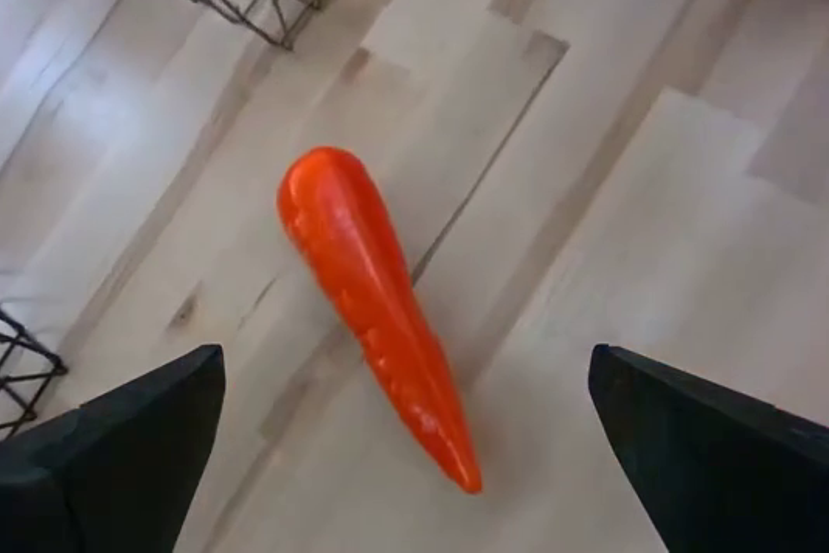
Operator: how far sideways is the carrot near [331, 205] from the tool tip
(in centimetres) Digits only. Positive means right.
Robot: -2.3
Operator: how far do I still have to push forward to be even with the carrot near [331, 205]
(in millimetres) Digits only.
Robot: 92
